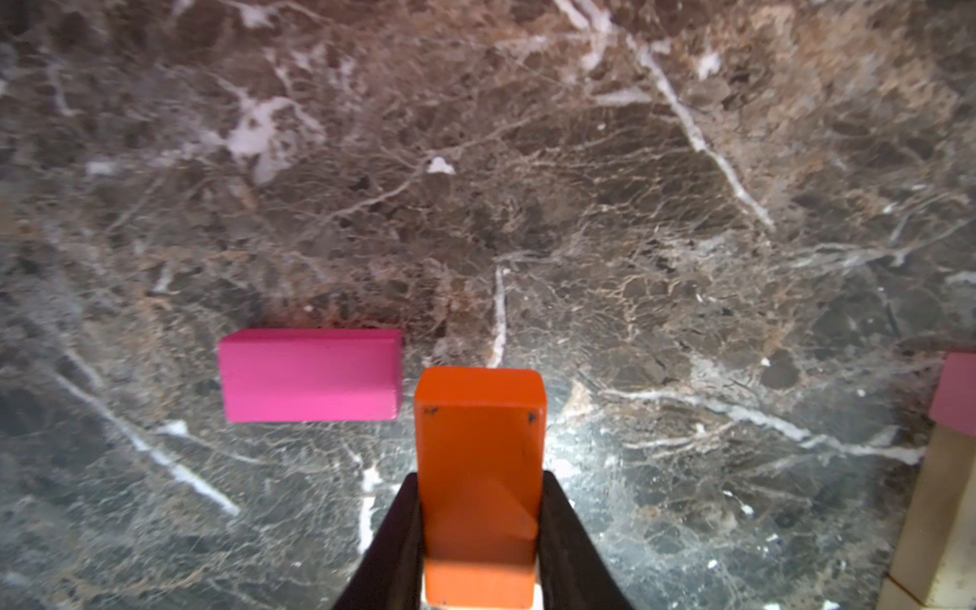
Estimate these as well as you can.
breadth of the magenta block at (308, 375) (millimetres) ... 31
farthest of the magenta block at (308, 375) and the orange block at (478, 406) ... magenta block
approx. length of the magenta block at (308, 375) (millimetres) ... 62
